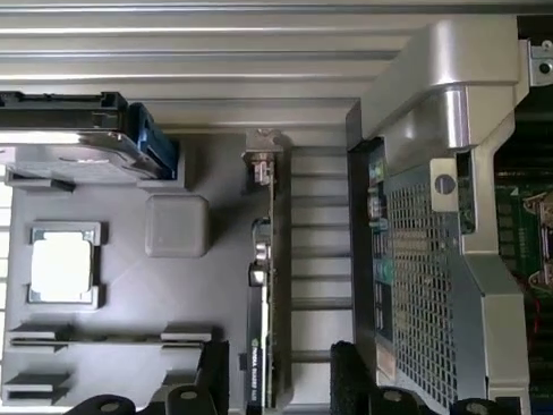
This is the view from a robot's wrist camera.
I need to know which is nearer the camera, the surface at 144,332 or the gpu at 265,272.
The gpu at 265,272, by the look of it.

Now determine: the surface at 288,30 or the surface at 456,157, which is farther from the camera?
Farther: the surface at 288,30

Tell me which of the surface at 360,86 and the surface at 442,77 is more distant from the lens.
The surface at 360,86, I'd say.

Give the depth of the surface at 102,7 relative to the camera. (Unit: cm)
I'd estimate 35.7 cm.

